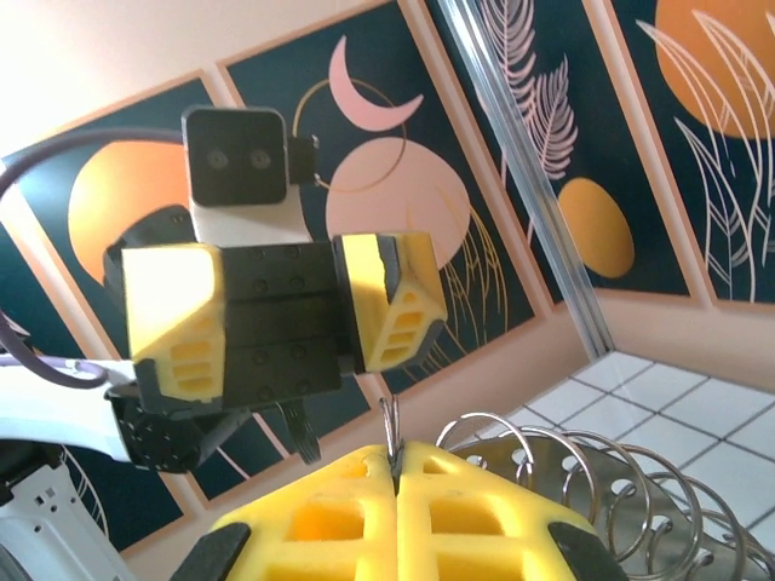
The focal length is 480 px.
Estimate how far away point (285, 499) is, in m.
0.07
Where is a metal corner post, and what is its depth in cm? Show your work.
Location: (464, 18)
Edge pixels: (514, 180), (542, 168)
Size in the image = sqrt((542 - 514)**2 + (180 - 168)**2) = 30 px
True size ~ 5.1 cm
Depth = focal length * true size / size in the image = 480 * 5.1 / 30 = 81.6 cm
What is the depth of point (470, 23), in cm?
79.7
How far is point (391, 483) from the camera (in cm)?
7.4
